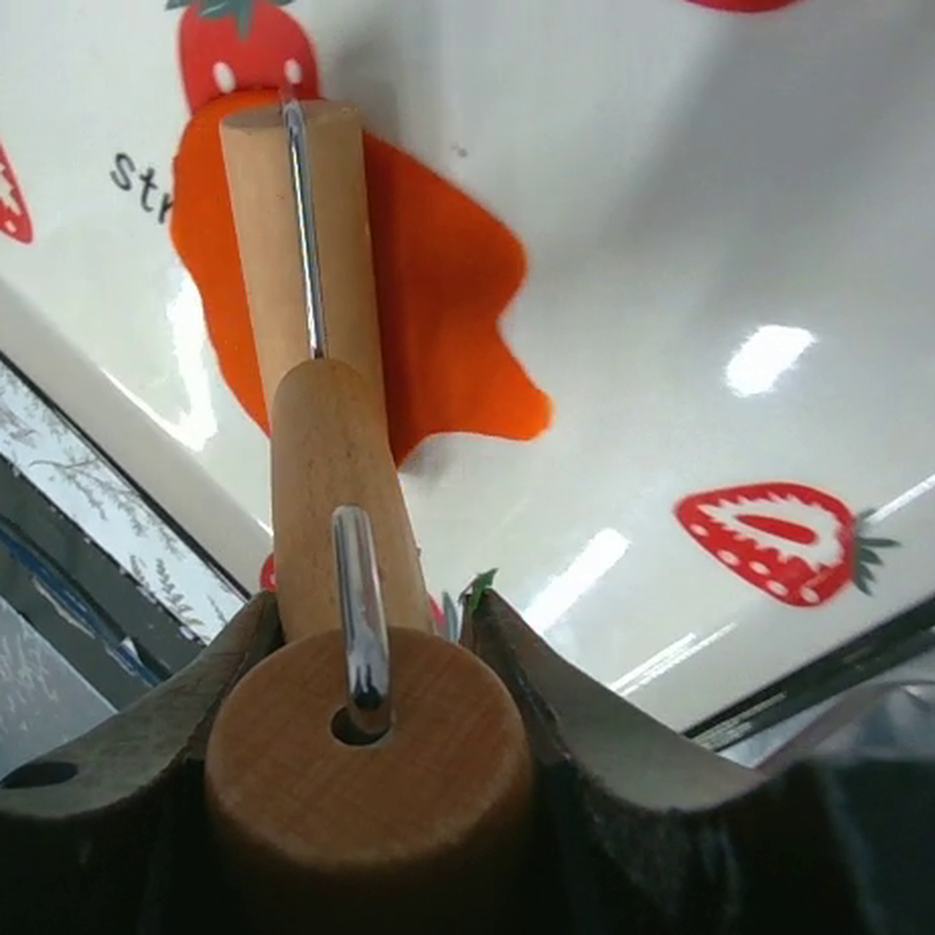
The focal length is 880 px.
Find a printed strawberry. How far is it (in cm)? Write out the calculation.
Position in the image: (777, 528)
Opposite edges: (699, 493), (871, 579)
Span in the image = sqrt((871 - 699)^2 + (579 - 493)^2) = 192 px
Actual span ≈ 3.9 cm
Distance = focal length * actual span / span in the image = 880 * 3.9 / 192 = 17.9 cm
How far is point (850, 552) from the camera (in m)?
0.183
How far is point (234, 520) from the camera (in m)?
0.316
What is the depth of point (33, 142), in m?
0.274
